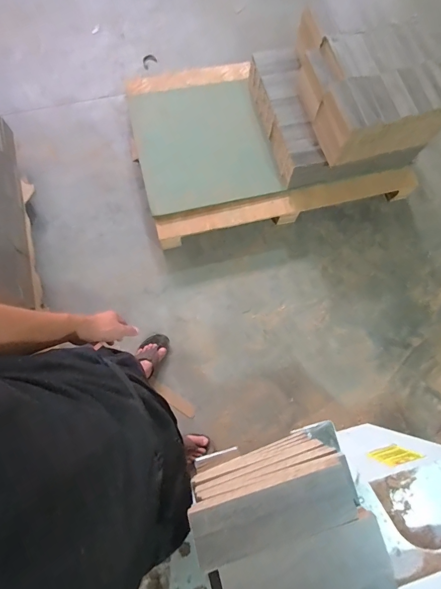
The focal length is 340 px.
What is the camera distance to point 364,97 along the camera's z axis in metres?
1.10

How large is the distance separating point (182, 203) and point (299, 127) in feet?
1.91

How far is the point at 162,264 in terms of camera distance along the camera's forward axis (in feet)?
4.88

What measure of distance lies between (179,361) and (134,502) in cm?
105.2

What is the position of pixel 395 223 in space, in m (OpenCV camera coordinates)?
(0.790, -0.323, 1.515)

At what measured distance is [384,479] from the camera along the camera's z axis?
0.81 meters

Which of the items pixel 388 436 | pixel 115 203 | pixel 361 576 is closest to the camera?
pixel 361 576

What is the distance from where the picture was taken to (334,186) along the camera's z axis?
1.42 meters

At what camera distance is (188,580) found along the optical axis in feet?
2.33

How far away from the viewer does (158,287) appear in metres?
1.47

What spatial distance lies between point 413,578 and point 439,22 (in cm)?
243.0

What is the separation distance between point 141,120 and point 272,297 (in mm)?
1033

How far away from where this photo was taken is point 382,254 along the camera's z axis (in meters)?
1.51

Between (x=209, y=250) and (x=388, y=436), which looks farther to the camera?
(x=209, y=250)

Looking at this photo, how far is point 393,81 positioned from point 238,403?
124.6 centimetres

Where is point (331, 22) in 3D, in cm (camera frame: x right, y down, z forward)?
(41.7, -102.0, 123.0)

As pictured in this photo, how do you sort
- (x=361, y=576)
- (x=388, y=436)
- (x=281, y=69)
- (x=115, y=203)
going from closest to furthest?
1. (x=361, y=576)
2. (x=388, y=436)
3. (x=281, y=69)
4. (x=115, y=203)

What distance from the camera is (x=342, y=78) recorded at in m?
1.12

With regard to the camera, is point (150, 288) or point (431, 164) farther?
point (431, 164)

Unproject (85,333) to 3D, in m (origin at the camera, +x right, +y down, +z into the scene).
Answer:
(-0.223, 0.064, 0.576)

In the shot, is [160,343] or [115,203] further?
[115,203]

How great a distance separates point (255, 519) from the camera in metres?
0.43

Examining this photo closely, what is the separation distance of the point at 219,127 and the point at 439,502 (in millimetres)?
1547
